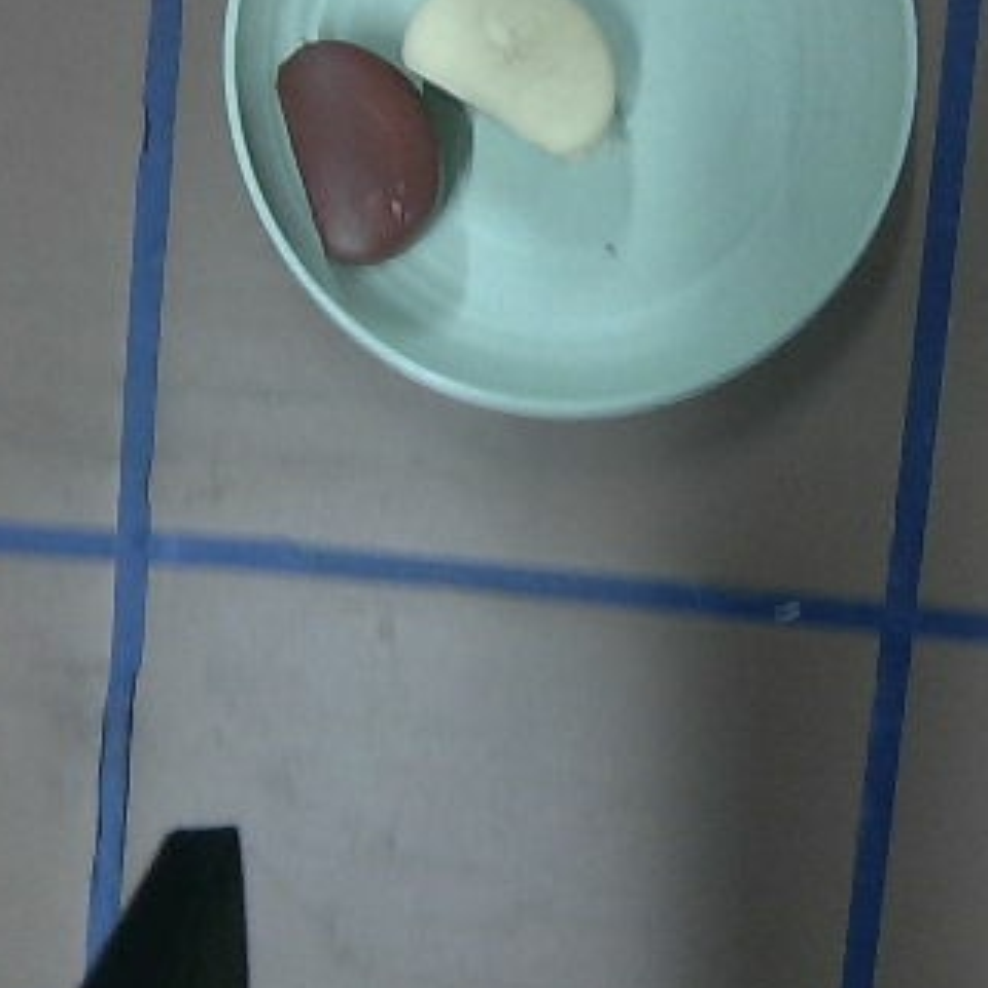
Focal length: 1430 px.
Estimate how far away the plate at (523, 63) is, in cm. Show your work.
True size ≈ 20.1 cm
Endpoints: (223, 63), (915, 63)
Size in pixels = 915 - 223 = 692 px
Depth = focal length · true size / size in pixels = 1430 · 20.1 / 692 = 41.5 cm
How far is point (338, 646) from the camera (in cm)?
45.2
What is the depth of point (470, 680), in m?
0.45
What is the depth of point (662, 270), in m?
0.44
